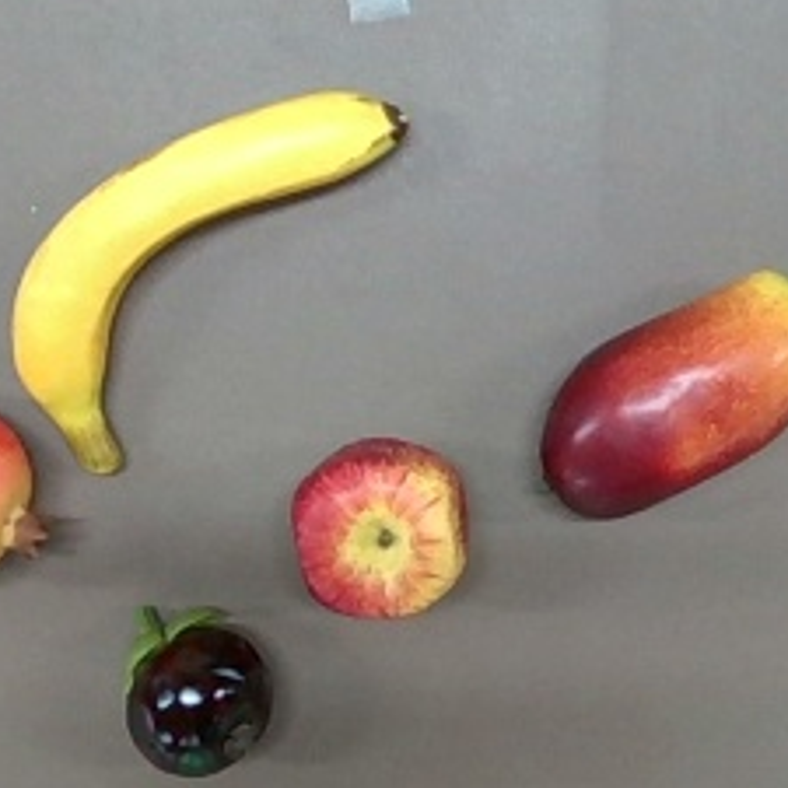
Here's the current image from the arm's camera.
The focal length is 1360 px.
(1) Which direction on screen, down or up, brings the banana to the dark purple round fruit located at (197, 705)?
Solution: down
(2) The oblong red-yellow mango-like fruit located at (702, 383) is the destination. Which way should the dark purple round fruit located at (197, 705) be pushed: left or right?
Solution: right
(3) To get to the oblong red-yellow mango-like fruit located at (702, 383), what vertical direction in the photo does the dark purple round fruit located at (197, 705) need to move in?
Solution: up
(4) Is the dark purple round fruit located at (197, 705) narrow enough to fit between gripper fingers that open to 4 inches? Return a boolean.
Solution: true
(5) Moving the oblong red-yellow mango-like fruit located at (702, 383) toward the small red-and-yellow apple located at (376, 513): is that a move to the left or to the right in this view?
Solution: left
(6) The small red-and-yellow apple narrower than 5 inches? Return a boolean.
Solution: true
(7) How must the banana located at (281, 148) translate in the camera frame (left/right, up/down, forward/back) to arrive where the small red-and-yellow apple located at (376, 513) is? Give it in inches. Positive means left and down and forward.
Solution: [-1.4, +5.4, -0.5]
